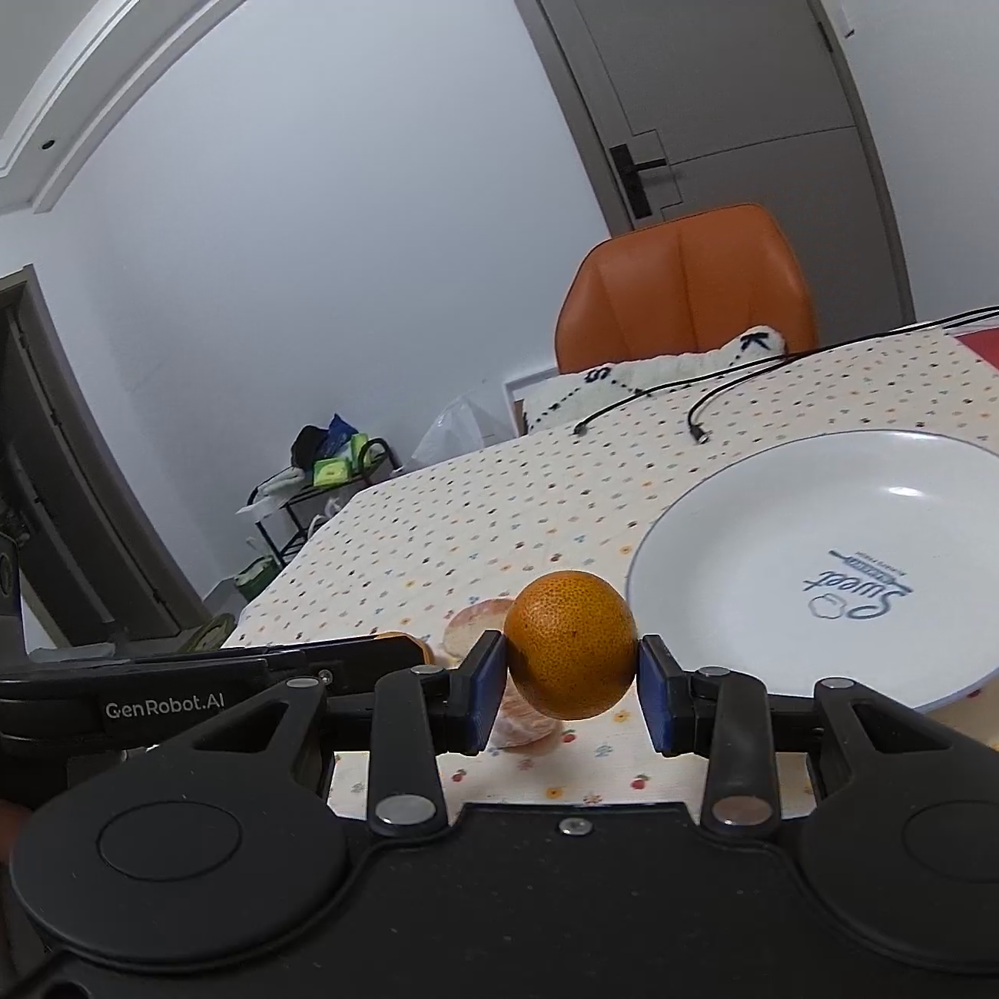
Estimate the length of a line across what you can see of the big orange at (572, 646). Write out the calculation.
Real span ≈ 3.8 cm
Edges: (561, 570), (584, 718)
Span in the image = sqrt((584 - 561)^2 + (718 - 570)^2) = 150 px
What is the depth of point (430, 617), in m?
0.37
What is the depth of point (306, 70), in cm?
133.9
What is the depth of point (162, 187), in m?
1.56
